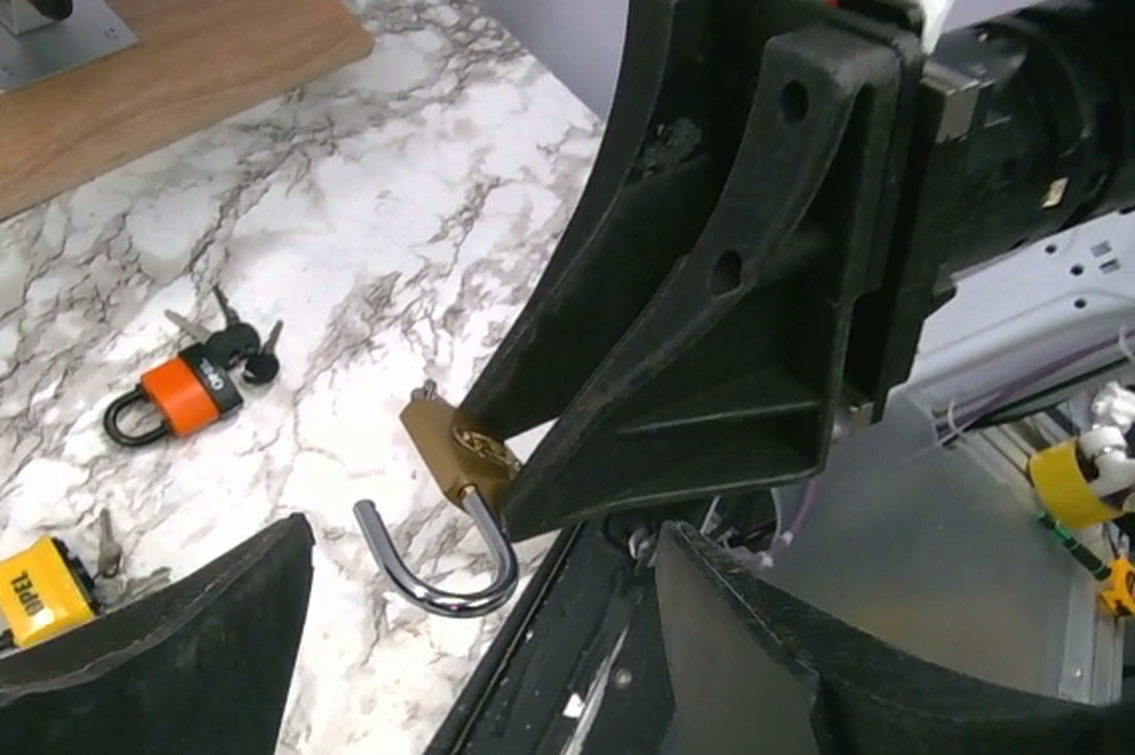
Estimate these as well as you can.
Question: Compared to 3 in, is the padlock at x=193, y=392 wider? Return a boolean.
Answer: False

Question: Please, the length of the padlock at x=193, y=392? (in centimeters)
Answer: 7.2 cm.

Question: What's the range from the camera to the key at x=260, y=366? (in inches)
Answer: 19.3 in.

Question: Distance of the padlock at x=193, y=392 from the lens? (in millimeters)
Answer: 455 mm.

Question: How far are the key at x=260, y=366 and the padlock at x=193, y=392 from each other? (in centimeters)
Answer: 4.9 cm.

